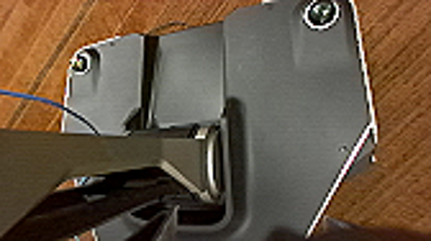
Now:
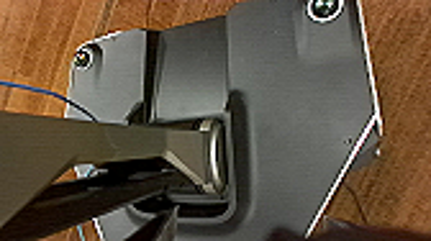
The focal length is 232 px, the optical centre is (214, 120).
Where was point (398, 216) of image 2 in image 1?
out of view
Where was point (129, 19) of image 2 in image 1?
out of view
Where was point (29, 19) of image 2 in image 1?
out of view
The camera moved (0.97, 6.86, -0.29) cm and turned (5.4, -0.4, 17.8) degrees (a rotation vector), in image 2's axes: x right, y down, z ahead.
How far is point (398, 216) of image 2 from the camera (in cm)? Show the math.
In image 1: out of view, so can't triangulate
Depth by eye ≈ 58.2 cm
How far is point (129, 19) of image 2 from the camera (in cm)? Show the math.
In image 1: out of view, so can't triangulate
Depth by eye ≈ 86.4 cm
